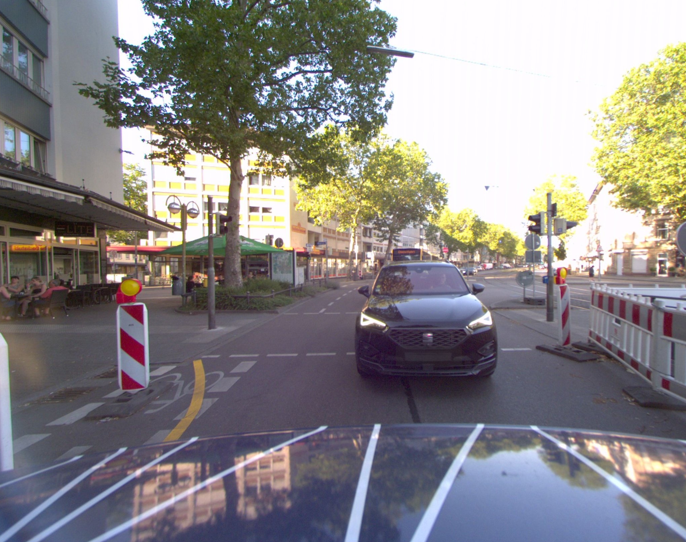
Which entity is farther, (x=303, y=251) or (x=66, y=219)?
(x=303, y=251)

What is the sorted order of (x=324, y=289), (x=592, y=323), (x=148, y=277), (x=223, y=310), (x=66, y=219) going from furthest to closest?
(x=148, y=277) > (x=324, y=289) > (x=66, y=219) > (x=223, y=310) > (x=592, y=323)

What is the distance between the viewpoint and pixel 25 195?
8.11m

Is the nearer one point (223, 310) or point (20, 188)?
point (20, 188)

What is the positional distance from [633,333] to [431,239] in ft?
238

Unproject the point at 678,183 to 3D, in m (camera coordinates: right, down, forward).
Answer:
(26.83, -7.02, 21.32)

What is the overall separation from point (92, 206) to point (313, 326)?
7468mm

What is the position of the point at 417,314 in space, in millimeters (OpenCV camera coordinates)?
(988, 560, 3864)

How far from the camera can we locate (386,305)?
4.55 meters

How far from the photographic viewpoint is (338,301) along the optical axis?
46.9 feet

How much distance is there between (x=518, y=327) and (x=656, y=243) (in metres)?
45.1

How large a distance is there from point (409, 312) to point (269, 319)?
6.97m

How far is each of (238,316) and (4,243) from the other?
7.68m

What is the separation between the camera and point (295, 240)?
34285 millimetres

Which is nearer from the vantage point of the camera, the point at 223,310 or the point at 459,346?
the point at 459,346

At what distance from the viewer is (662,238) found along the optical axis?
112 ft

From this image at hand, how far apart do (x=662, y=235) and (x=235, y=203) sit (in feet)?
164

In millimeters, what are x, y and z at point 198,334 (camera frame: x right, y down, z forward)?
(-3601, 1615, 8264)

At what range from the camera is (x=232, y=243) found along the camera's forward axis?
41.6 feet

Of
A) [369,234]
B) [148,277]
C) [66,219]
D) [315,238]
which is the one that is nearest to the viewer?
[66,219]

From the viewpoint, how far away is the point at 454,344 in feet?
10.5

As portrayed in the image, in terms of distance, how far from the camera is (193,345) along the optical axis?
7135mm

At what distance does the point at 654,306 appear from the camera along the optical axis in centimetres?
462
